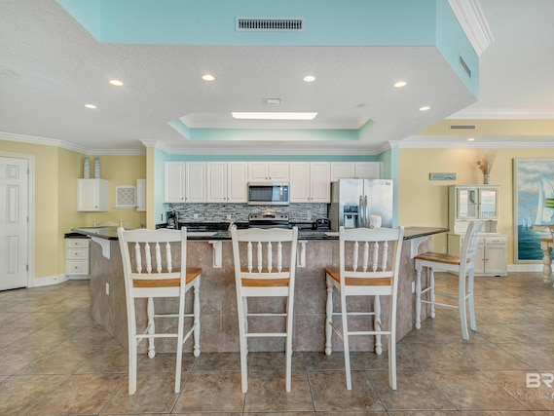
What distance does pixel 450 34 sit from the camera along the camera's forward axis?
2239mm

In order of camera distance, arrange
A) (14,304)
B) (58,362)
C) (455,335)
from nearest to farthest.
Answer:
(58,362) → (455,335) → (14,304)

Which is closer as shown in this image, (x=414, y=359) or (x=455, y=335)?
(x=414, y=359)

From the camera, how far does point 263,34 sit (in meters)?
2.02

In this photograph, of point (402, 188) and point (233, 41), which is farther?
point (402, 188)

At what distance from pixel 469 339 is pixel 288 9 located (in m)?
3.29

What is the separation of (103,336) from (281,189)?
3419 millimetres

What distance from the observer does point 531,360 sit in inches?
91.4

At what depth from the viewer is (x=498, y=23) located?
8.49 feet

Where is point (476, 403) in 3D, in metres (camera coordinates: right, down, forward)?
(1.29, 1.27, 1.82)

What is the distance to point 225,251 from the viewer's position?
2502 mm

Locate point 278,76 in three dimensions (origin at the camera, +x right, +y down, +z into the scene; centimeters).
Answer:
(2, -116, 250)

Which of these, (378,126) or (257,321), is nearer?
(257,321)

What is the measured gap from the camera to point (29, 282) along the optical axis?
464 cm

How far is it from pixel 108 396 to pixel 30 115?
11.4ft

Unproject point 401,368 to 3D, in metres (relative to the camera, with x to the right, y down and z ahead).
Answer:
(0.99, 1.27, 2.23)

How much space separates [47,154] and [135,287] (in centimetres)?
425

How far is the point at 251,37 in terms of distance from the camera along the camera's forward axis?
202 cm

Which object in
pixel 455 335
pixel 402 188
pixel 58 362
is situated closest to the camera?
pixel 58 362

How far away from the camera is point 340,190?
16.1ft

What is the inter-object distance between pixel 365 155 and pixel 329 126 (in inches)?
48.4

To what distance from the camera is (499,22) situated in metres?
2.57

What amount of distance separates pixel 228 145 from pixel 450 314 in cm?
425
